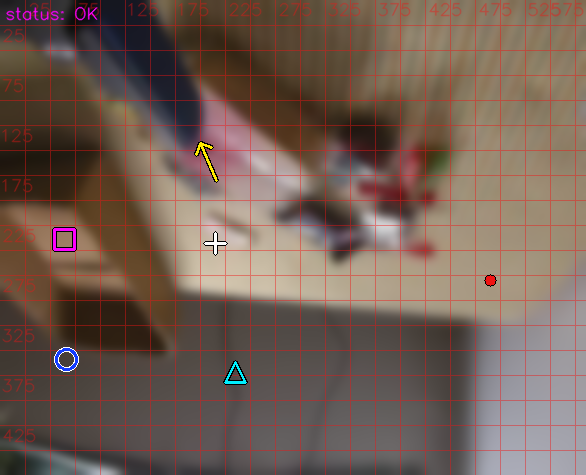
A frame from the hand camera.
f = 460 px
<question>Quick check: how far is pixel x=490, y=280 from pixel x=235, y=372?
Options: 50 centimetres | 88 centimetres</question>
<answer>50 centimetres</answer>
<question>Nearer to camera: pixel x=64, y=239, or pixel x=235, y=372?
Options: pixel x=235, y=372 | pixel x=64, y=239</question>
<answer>pixel x=64, y=239</answer>
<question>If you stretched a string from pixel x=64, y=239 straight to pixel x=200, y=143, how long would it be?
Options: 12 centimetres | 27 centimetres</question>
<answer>27 centimetres</answer>
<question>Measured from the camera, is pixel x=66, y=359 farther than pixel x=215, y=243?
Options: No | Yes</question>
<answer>Yes</answer>
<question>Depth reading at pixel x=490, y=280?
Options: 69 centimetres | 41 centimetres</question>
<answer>41 centimetres</answer>
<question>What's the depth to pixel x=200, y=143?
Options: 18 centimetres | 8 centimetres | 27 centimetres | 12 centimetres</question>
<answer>27 centimetres</answer>
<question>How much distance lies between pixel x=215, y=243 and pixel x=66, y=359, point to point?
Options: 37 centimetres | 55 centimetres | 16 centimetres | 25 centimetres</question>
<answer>55 centimetres</answer>
